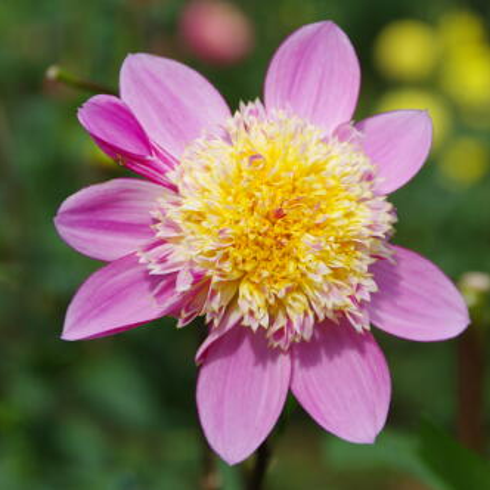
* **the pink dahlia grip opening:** 0.10 m
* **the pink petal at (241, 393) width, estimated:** 0.02 m
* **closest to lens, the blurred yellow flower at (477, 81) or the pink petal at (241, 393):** the pink petal
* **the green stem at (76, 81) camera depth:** 0.31 m
